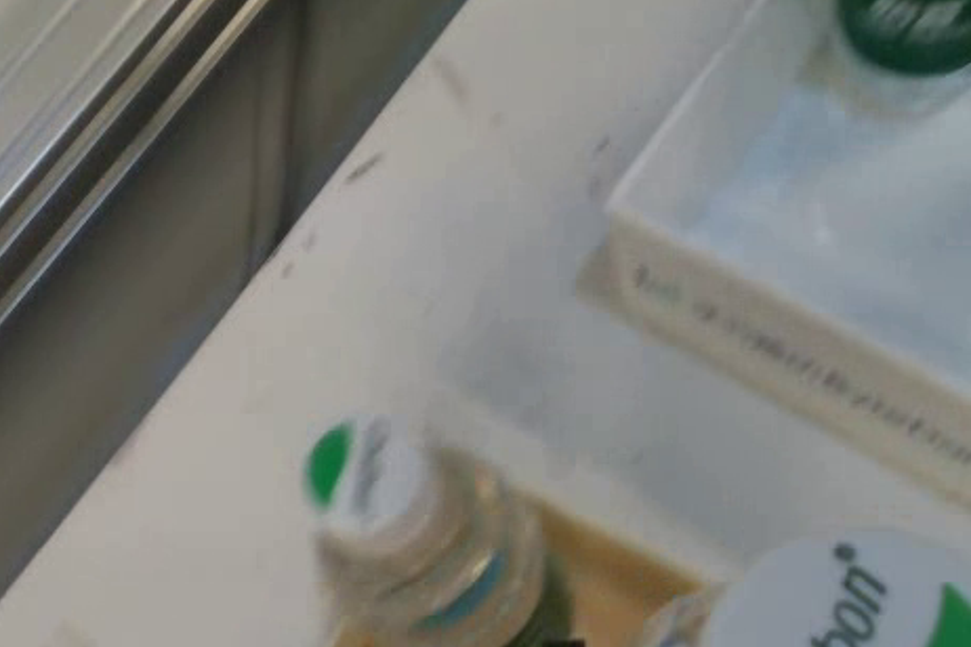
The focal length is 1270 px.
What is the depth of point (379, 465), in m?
0.285
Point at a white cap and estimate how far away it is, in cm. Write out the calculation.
Location: (370, 479)
Endpoints: (346, 420), (402, 552)
Apparent span = sqrt((402 - 346)**2 + (552 - 420)**2) = 143 px
Real span ~ 3.3 cm
Depth = focal length * real span / apparent span = 1270 * 3.3 / 143 = 29.3 cm
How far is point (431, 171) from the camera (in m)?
0.531
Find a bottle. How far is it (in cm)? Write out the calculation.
Location: (431, 549)
Endpoints: (358, 624), (505, 485)
Apparent span = sqrt((505 - 358)**2 + (624 - 485)**2) = 202 px
Real span ~ 5.3 cm
Depth = focal length * real span / apparent span = 1270 * 5.3 / 202 = 33.3 cm
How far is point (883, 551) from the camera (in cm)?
14.7
